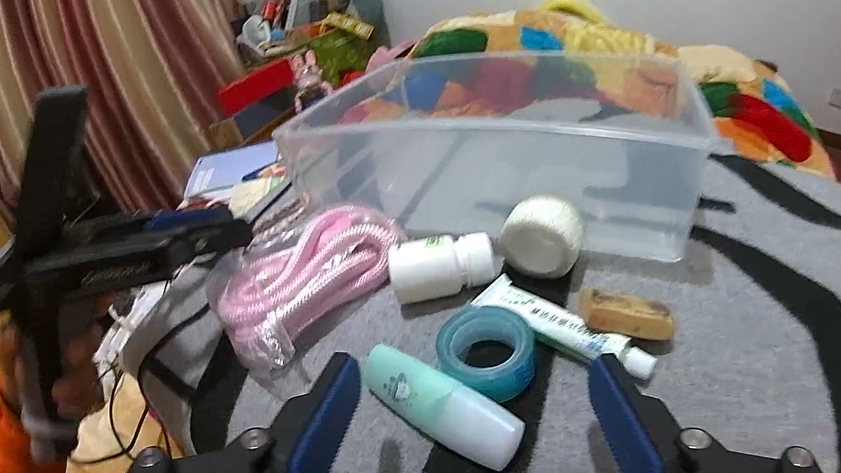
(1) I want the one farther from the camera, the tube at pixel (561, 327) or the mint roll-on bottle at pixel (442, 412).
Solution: tube
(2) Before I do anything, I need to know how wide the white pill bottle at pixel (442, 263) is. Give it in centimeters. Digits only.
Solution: 3
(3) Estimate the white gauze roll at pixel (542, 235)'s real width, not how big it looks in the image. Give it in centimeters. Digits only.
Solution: 4
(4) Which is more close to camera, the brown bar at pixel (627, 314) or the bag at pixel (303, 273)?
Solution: brown bar
